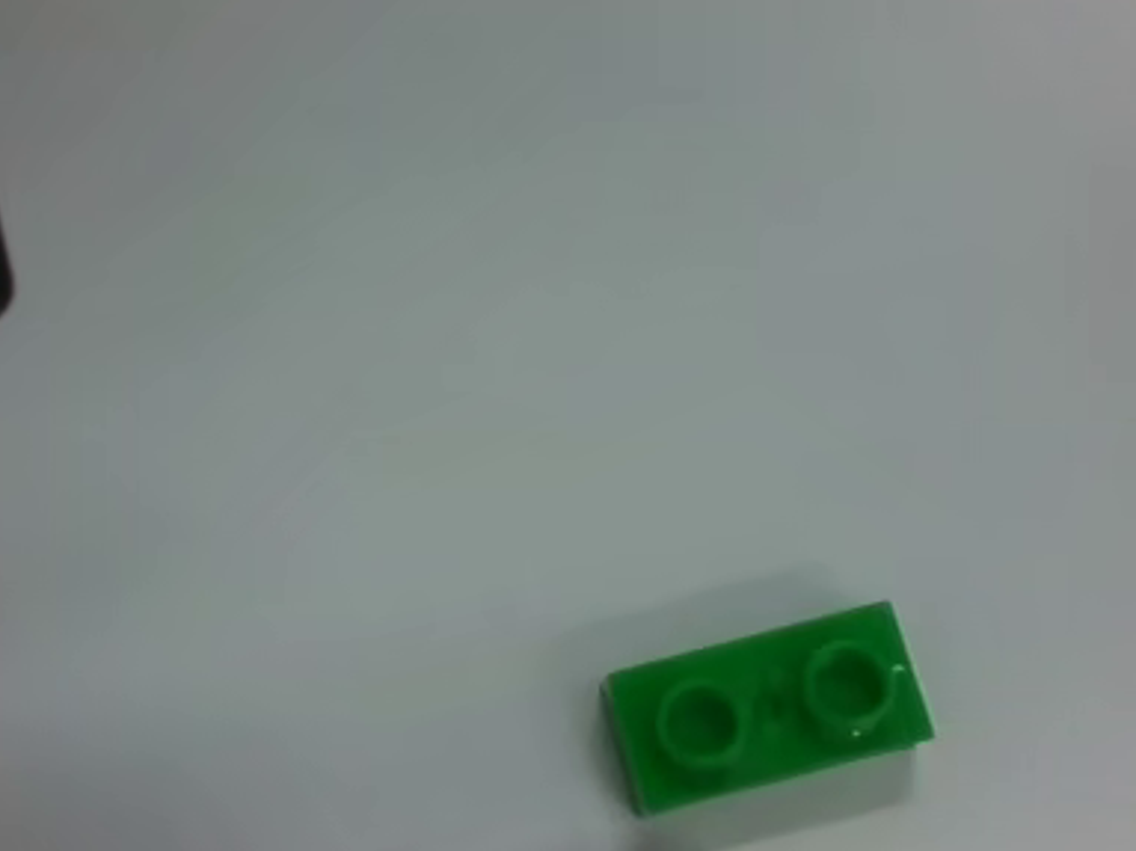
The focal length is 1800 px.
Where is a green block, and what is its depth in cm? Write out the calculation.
Pixel: (790, 704)
Endpoints: (617, 748), (912, 671)
Span in pixels = √((912 − 617)² + (748 − 671)²) = 305 px
Physical span ≈ 3.2 cm
Distance from the camera = focal length × physical span / span in pixels = 1800 × 3.2 / 305 = 18.9 cm
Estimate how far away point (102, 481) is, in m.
0.210
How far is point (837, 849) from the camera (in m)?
0.198
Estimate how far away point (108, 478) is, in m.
0.210
